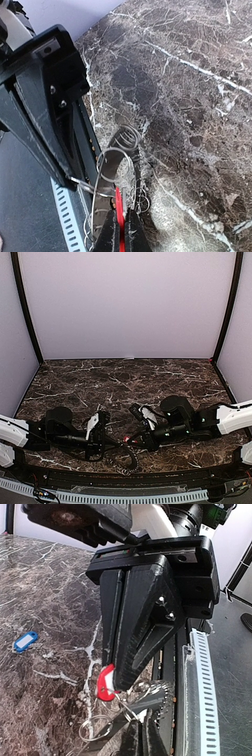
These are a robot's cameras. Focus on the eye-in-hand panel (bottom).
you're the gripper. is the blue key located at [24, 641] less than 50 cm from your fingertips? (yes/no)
yes
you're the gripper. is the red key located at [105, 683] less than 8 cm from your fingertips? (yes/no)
yes
